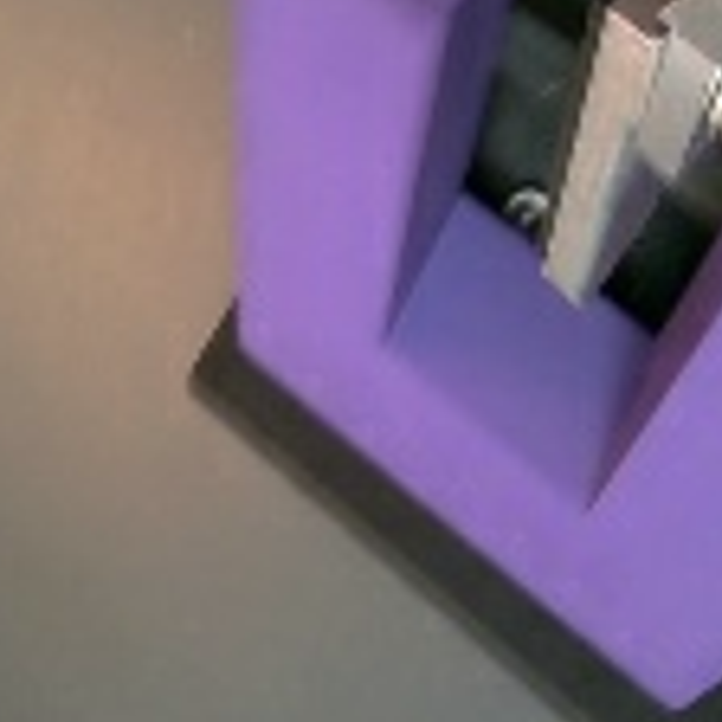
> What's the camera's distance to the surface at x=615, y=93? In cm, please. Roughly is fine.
11
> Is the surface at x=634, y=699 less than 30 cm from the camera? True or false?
True.
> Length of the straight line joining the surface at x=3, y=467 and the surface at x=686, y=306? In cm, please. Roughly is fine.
20
